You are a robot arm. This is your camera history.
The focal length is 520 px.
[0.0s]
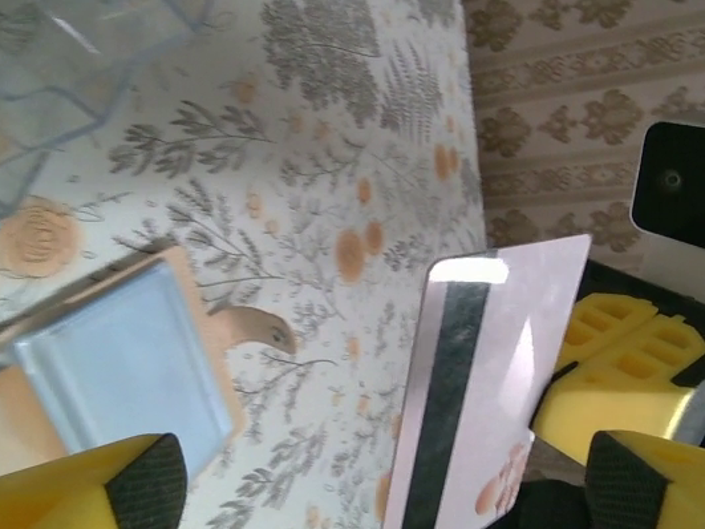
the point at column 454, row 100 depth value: 23.2 inches
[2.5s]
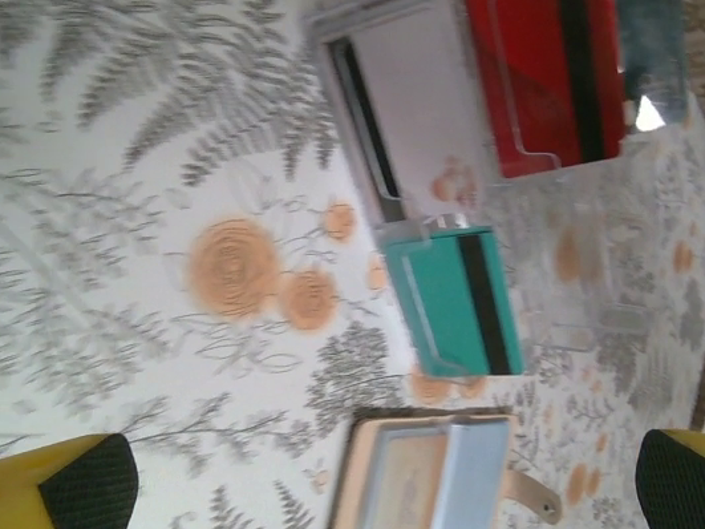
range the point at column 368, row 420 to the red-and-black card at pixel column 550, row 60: 7.5 inches
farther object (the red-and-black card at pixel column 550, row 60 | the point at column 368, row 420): the point at column 368, row 420
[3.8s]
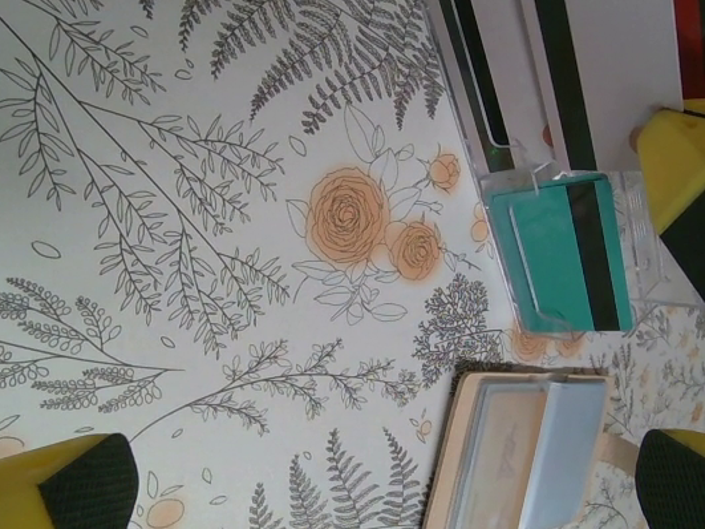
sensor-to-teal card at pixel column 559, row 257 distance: 9.9 inches
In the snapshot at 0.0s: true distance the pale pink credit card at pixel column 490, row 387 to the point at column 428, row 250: 15.9 inches
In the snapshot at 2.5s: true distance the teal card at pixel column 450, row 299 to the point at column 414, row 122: 3.6 inches
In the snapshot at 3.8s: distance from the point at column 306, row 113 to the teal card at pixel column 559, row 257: 5.6 inches
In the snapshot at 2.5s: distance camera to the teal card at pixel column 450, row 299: 10.3 inches
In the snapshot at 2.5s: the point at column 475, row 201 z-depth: 9.1 inches
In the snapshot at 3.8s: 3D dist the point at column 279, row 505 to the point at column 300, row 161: 5.5 inches
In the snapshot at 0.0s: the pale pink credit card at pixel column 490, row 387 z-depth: 4.4 inches
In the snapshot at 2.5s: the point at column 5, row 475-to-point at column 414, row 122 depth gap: 5.8 inches
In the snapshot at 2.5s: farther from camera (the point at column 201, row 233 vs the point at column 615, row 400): the point at column 615, row 400
